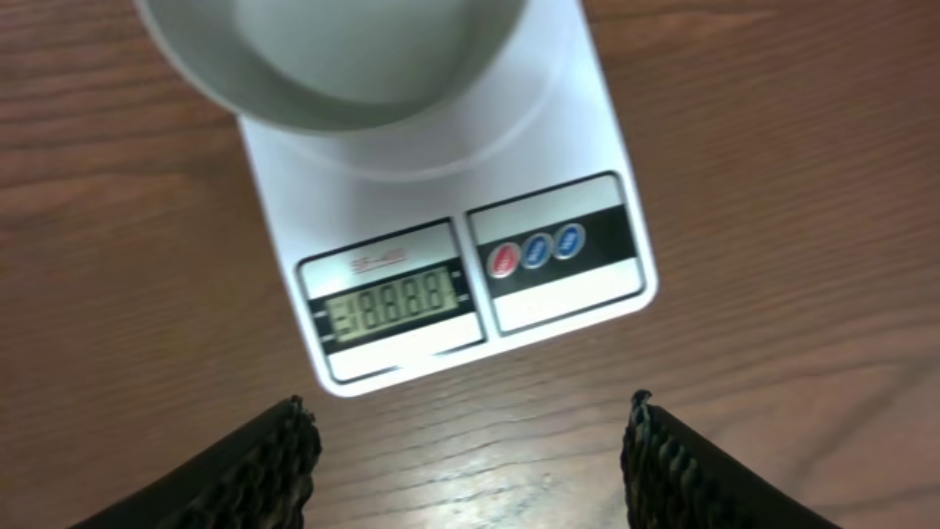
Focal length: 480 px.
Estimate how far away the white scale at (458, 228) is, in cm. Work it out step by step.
Physical span ≈ 15.0 cm
Edges: (276, 251), (622, 144)
Apparent span = sqrt((622 - 276)^2 + (251 - 144)^2) = 362 px
Depth = focal length * physical span / apparent span = 480 * 15.0 / 362 = 19.9 cm
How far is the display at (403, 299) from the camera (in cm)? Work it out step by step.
Physical span ≈ 5.3 cm
Edges: (330, 322), (453, 285)
Apparent span = sqrt((453 - 330)^2 + (322 - 285)^2) = 128 px
Depth = focal length * physical span / apparent span = 480 * 5.3 / 128 = 19.9 cm
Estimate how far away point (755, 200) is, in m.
0.225
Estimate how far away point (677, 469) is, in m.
0.079
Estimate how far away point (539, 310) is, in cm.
20.4
